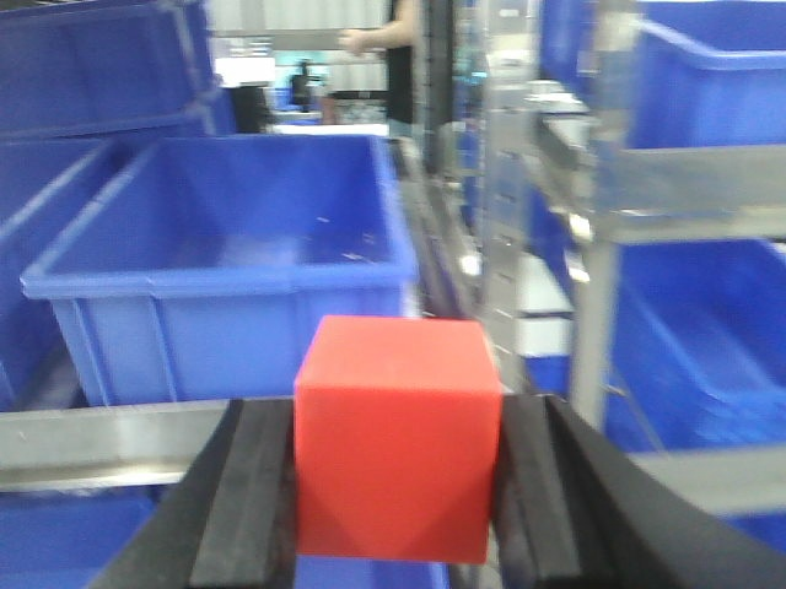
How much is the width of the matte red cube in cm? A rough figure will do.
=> 3 cm
